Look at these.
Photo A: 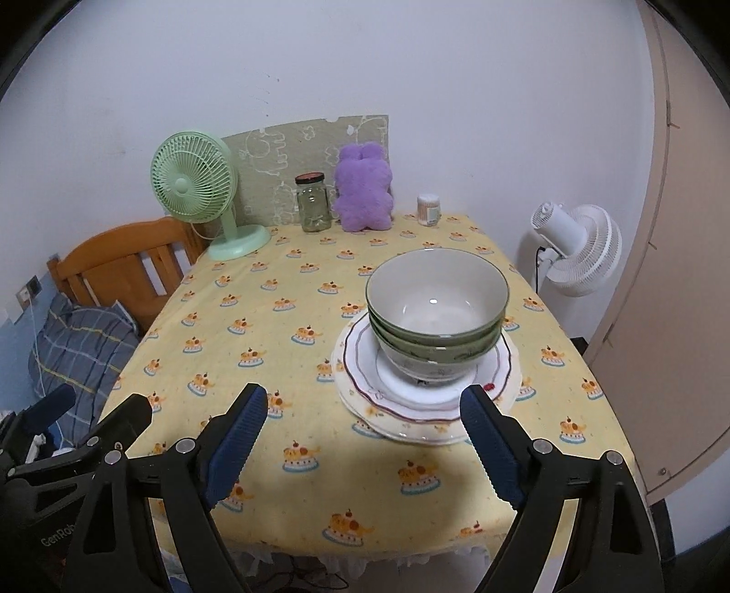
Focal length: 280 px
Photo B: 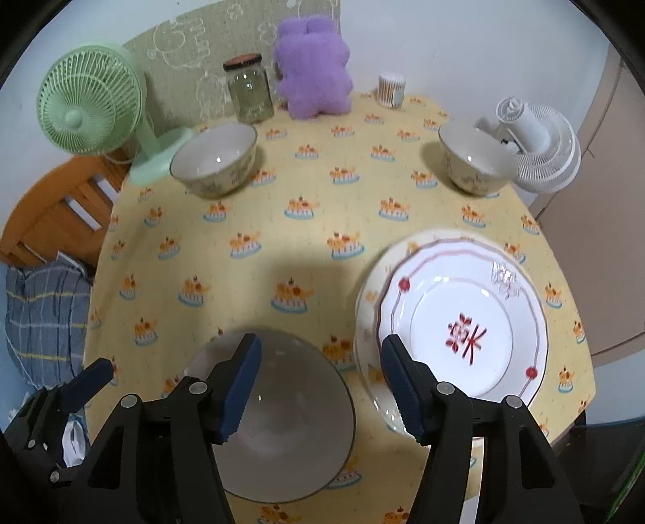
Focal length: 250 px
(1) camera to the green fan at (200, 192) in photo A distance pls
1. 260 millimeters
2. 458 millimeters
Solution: 2
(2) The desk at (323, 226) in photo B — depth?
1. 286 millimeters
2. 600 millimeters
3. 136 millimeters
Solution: 1
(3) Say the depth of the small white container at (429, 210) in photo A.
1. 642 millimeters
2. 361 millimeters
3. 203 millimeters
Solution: 1
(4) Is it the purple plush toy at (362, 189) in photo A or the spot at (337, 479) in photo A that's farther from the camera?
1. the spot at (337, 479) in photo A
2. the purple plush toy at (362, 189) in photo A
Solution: 2
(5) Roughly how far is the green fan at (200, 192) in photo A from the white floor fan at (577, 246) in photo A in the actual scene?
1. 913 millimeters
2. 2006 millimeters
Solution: 1
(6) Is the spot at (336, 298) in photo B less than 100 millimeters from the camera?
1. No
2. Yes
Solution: 1
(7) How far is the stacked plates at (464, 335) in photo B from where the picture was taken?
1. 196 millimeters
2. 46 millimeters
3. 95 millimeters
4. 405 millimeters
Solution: 1
